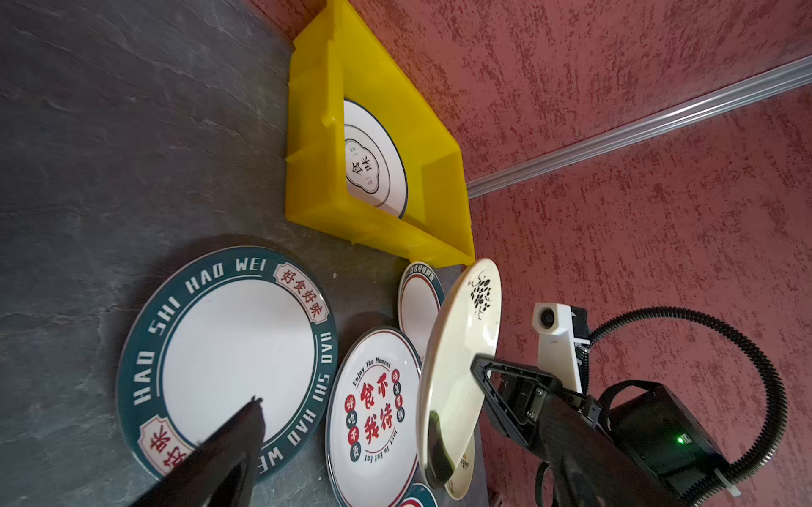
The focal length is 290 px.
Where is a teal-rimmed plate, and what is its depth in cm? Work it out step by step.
Position in the image: (229, 351)
Edge pixels: (119, 359), (337, 365)
Size in the image = sqrt((337 - 119)^2 + (365 - 359)^2) = 218 px
Physical size ≈ 18.0 cm
Depth = focal length * physical size / size in the image = 290 * 18.0 / 218 = 23.9 cm
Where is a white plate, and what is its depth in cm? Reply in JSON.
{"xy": [373, 417], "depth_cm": 36.7}
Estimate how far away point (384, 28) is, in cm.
39.9
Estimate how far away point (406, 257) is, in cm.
51.4
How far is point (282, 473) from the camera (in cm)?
26.2
